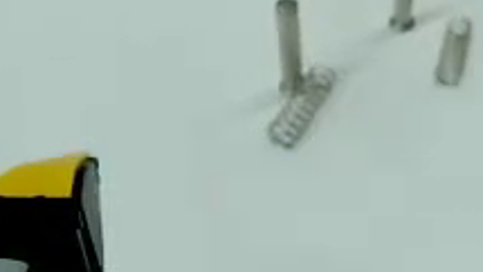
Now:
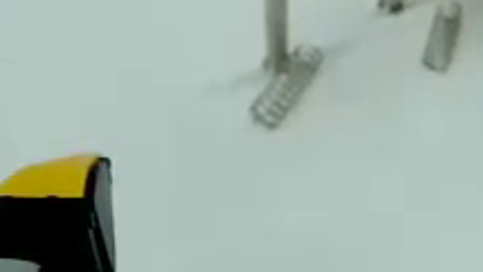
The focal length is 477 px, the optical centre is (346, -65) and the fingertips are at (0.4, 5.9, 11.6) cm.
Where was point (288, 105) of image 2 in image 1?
[304, 125]
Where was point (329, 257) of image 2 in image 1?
[345, 269]
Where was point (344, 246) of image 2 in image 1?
[361, 258]
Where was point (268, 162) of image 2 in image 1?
[284, 181]
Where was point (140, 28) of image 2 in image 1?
[155, 54]
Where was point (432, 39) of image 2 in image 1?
[444, 54]
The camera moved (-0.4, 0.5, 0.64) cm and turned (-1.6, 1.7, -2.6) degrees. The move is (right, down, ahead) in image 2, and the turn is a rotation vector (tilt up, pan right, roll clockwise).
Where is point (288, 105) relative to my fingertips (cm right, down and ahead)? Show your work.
Same point in image 1: (304, 125)
Lens distortion: too large to triangulate
Depth by eye ≈ 22.5 cm
Right of the camera ≈ -2.8 cm
Down from the camera ≈ 8.4 cm
Offset = (right, down, depth) − fingertips = (-2.8, 8.4, 22.5) − (0.4, 5.9, 11.6) = (-3.2, 2.5, 10.9) cm
Would the fingertips close on that exact spot? no
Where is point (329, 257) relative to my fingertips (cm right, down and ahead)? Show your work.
Same point in image 1: (345, 269)
Lens distortion: too large to triangulate
Depth by eye ≈ 15.6 cm
Right of the camera ≈ -0.7 cm
Down from the camera ≈ 12.6 cm
Offset = (right, down, depth) − fingertips = (-0.7, 12.6, 15.6) − (0.4, 5.9, 11.6) = (-1.1, 6.7, 4.0) cm
Would the fingertips close on that exact spot? no
